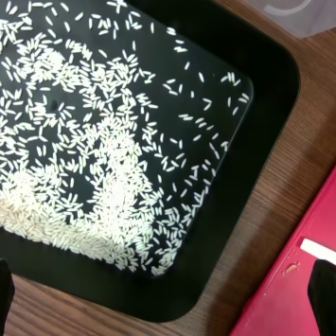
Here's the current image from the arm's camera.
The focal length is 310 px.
Distance the end effector must still advance to come level with the black tray near column 276, row 81? 0.136 meters.
Is the black tray near column 276, row 81 left or right of the robot hand? Right.
